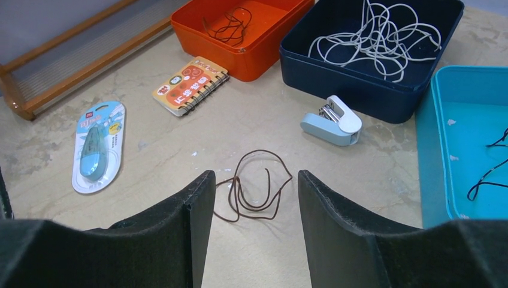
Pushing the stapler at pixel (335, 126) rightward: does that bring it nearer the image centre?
no
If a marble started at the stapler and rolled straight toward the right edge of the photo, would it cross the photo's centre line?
no
